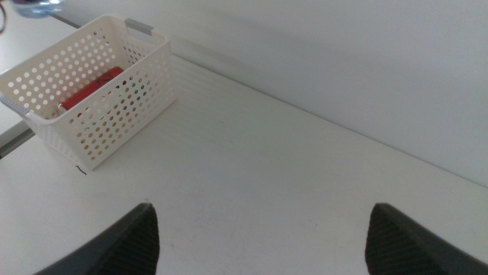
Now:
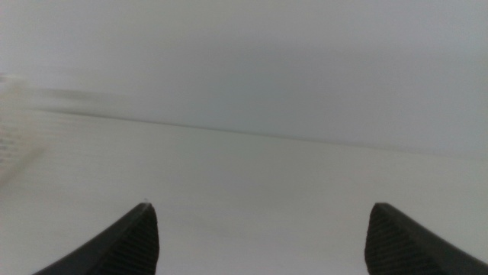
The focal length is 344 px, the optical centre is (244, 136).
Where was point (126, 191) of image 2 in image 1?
[253, 179]
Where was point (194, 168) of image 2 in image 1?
[317, 172]
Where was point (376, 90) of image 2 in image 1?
out of view
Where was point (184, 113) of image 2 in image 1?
[315, 106]
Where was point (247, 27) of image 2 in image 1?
[417, 55]
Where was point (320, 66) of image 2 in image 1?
[486, 115]
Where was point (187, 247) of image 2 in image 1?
[302, 257]
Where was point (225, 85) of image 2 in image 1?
[369, 97]
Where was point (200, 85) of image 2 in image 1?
[342, 90]
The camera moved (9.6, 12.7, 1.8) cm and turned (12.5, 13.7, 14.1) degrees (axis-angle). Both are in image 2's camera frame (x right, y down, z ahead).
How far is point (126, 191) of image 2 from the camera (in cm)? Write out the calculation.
In image 1: (253, 179)
Lens distortion: small
Corrected for the turn = (253, 179) rotated by (-12.5, -13.7, -14.1) degrees = (189, 267)
Parallax in y = 267 - 191 = 76 px
Pixels from centre = 267 - 136 = 131 px
Depth = (focal length * move down - pixels from centre * move ahead) / parallax = (344 * 12.7 - 131 * 1.8) / 76 = (4368.8 - 235.8) / 76 = 4133 / 76 = 54.4 cm
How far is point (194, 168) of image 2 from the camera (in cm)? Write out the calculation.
In image 1: (317, 172)
Lens distortion: small
Corrected for the turn = (317, 172) rotated by (-12.5, -13.7, -14.1) degrees = (252, 239)
Parallax in y = 239 - 168 = 71 px
Pixels from centre = 239 - 136 = 103 px
Depth = (focal length * move down - pixels from centre * move ahead) / parallax = (344 * 12.7 - 103 * 1.8) / 71 = (4368.8 - 185.4) / 71 = 4183.4 / 71 = 58.9 cm
